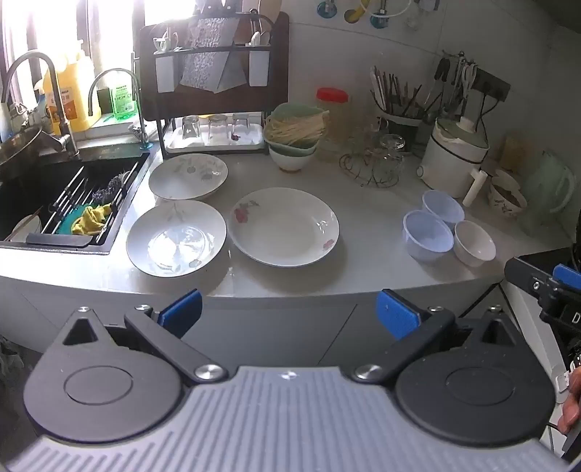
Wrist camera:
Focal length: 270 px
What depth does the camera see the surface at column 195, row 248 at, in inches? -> 18.6 in
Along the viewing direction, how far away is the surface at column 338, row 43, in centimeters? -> 64.8 cm
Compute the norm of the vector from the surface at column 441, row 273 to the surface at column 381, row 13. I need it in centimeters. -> 70.8 cm
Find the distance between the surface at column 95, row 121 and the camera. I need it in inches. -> 29.1 in
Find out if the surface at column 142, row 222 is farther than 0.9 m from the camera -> no
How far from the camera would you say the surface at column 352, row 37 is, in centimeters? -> 63.7 cm
